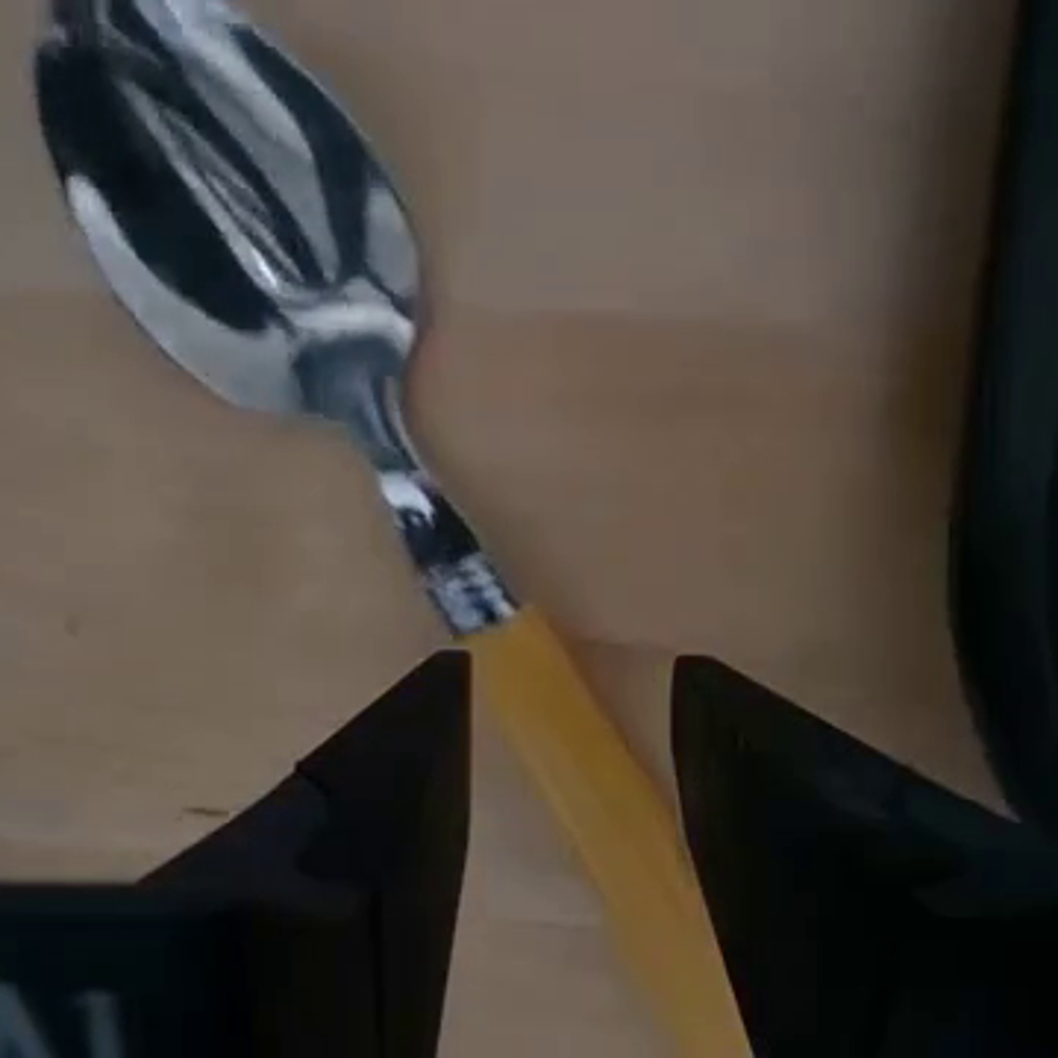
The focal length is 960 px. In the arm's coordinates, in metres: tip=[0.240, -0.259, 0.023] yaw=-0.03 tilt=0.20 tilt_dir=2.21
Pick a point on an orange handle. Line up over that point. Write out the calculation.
Orange handle: pixel (562, 721)
Where the gripper would land: (593, 608)
Error right in the picture ≈ -0.004 m
Error up in the picture ≈ -0.017 m
Picture right, in the arm's axes = (cos(yaw), sin(yaw)) = (cos(-0.03), sin(-0.03)) = (1.000, -0.030)
Picture up, in the arm's axes = (-sin(yaw), cos(yaw)) = (0.030, 1.000)
Move = error right × picture right + error up × picture up = -0.004 × (1.000, -0.030) + (-0.017) × (0.030, 1.000) = (-0.005, -0.017) m
Target = tip + move = (0.240, -0.259) + (-0.005, -0.017) = (0.235, -0.276) m
Length of the move = √((-0.005)² + (-0.017)²) = 0.018 m
Lined up before the move (within 0.02 m)? 0.018 < 0.02, so yes
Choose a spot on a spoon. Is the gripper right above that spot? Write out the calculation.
Spoon: pixel (239, 221)
Where the gripper would land: (593, 608)
Error right in the picture ≈ -0.055 m
Error up in the picture ≈ 0.059 m
Picture right, in the arm's axes = (cos(yaw), sin(yaw)) = (cos(-0.03), sin(-0.03)) = (1.000, -0.030)
Picture up, in the arm's axes = (-sin(yaw), cos(yaw)) = (0.030, 1.000)
Move = error right × picture right + error up × picture up = -0.055 × (1.000, -0.030) + 0.059 × (0.030, 1.000) = (-0.053, 0.061) m
Target = tip + move = (0.240, -0.259) + (-0.053, 0.061) = (0.187, -0.198) m
Length of the move = √((-0.053)² + 0.061²) = 0.081 m
Lined up (within 0.02 m)? 0.081 ≥ 0.02, so no
